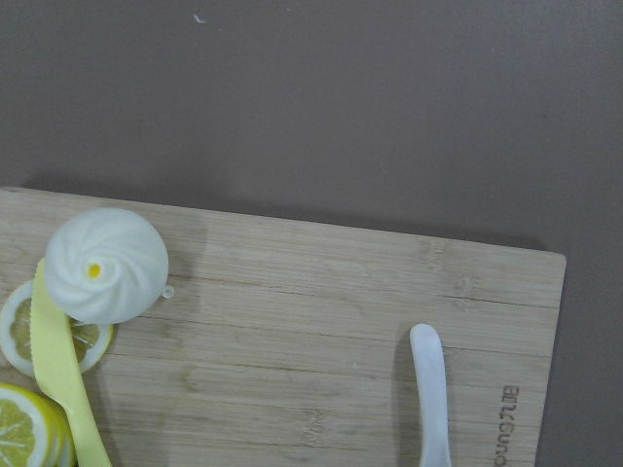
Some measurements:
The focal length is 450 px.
Less than 12 centimetres from the camera: is that where the spot at <306, 390> is? -> No.
What distance separates the spot at <320, 144> from the camera? -> 27.6 centimetres.
Determine the distance from the spot at <320, 144> to the spot at <451, 137>. -> 8.3 centimetres.
Tell me how far into the scene the spot at <451, 137> sits, measured from the camera. -> 28.4 centimetres.
depth of the spot at <378, 103> -> 27.8 centimetres.
